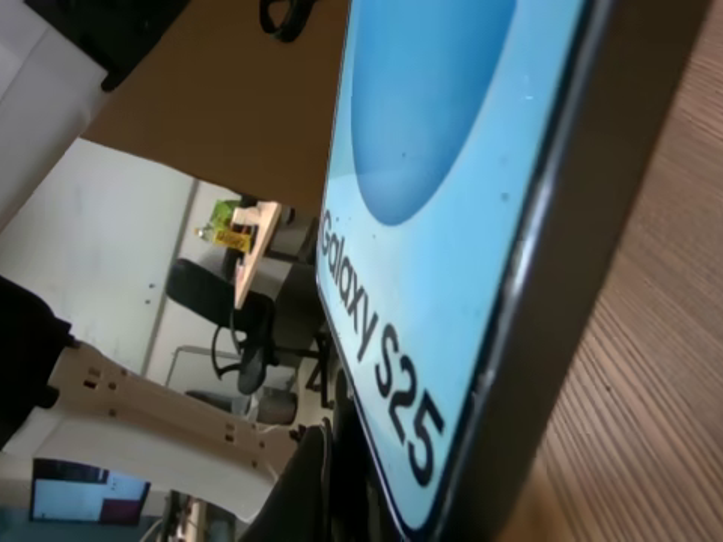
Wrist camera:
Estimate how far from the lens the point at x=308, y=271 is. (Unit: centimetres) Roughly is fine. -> 248 centimetres
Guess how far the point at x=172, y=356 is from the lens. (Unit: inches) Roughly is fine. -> 108 inches
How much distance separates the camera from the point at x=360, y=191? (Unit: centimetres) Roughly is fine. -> 7 centimetres
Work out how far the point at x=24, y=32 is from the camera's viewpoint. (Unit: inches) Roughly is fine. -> 7 inches
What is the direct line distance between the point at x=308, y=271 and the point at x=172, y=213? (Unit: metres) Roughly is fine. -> 0.73 metres
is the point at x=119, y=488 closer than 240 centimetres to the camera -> Yes
